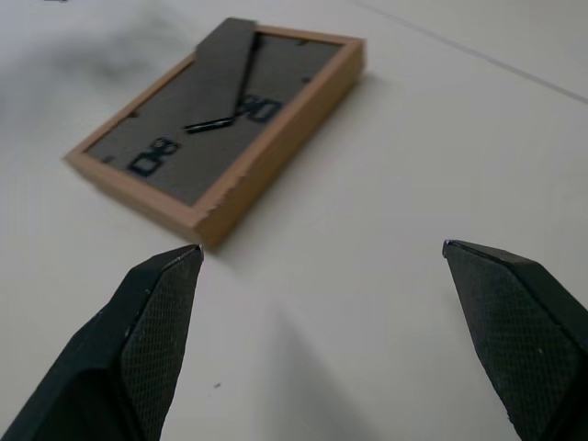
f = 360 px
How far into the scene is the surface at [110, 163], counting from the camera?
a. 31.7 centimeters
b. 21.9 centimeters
b. 21.9 centimeters
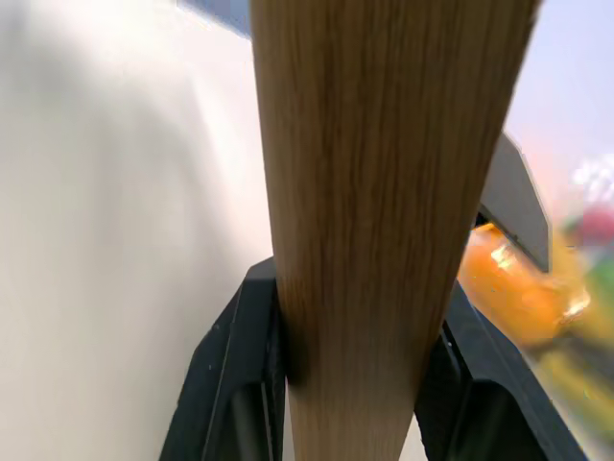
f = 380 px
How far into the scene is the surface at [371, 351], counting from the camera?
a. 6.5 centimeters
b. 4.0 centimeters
a. 6.5 centimeters
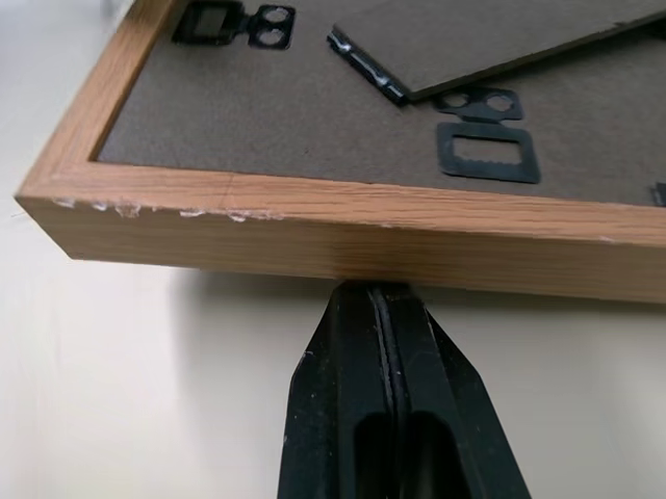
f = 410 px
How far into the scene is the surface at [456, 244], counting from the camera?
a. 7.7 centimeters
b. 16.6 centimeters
a. 7.7 centimeters
